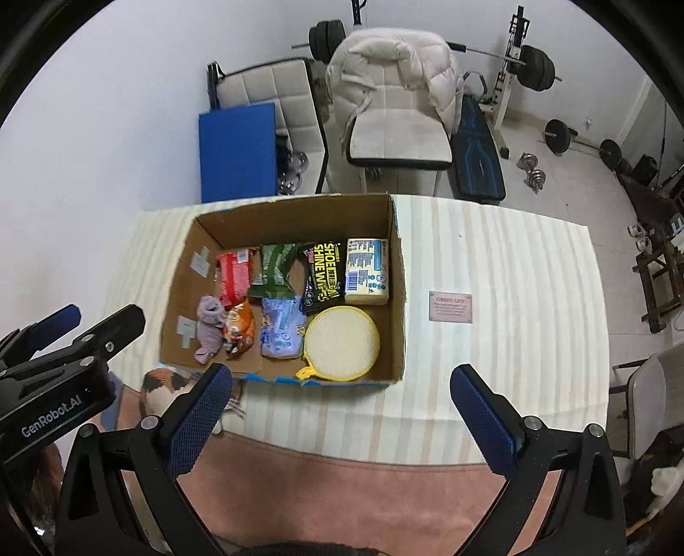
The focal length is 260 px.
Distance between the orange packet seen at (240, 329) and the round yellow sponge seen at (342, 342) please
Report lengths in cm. I'd say 14.7 centimetres.
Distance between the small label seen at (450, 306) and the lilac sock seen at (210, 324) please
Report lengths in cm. I'd say 35.9 centimetres.
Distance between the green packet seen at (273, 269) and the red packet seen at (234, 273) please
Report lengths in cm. I'd say 8.1 centimetres.
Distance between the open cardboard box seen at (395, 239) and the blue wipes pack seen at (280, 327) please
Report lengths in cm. I'd say 19.2 centimetres.
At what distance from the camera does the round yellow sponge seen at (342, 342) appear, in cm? It's roughly 35.0 centimetres from the lens.
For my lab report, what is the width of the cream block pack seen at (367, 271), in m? That'd be about 0.057 metres.
